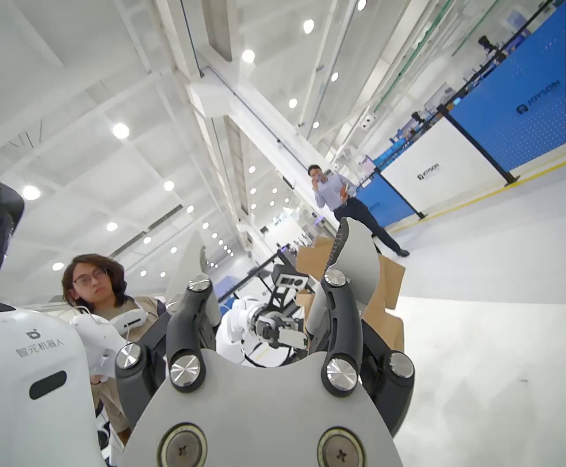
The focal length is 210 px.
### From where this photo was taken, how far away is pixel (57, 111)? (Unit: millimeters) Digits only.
2205

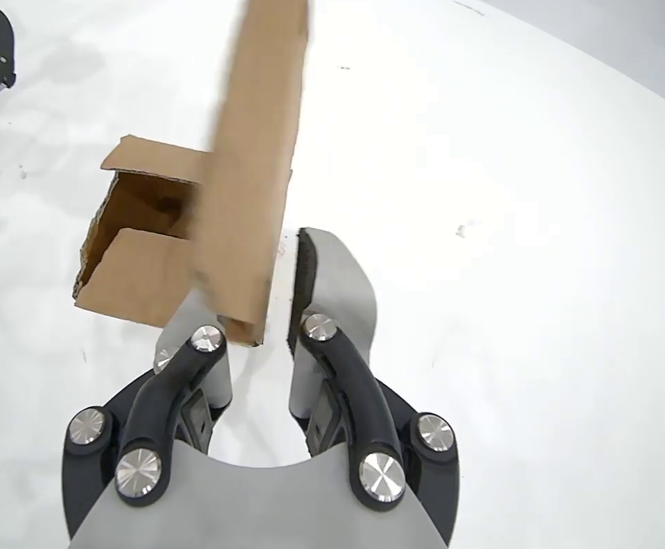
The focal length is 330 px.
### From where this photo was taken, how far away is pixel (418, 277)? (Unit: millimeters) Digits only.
236

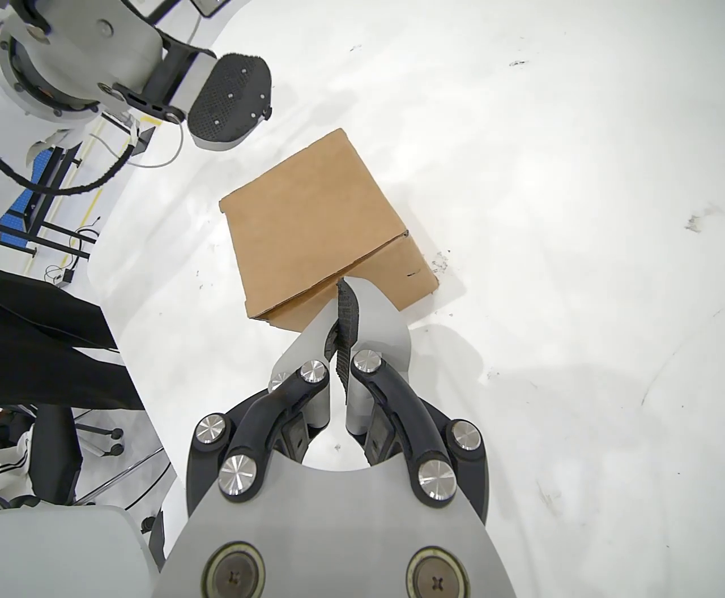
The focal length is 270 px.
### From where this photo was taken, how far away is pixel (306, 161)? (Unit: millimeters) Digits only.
140

